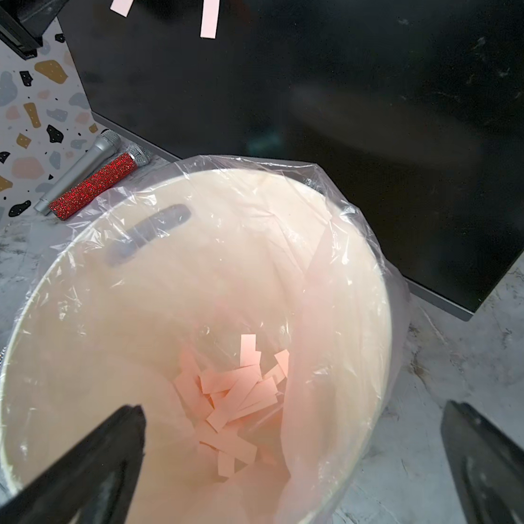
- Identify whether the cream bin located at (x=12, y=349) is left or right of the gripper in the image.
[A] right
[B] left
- [B] left
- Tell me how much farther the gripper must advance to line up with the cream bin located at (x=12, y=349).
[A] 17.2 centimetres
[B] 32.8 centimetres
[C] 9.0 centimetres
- [C] 9.0 centimetres
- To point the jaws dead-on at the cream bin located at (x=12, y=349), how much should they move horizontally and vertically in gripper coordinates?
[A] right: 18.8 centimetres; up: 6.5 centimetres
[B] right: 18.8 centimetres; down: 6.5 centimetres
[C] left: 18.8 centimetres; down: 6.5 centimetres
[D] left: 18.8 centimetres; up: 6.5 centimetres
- [C] left: 18.8 centimetres; down: 6.5 centimetres
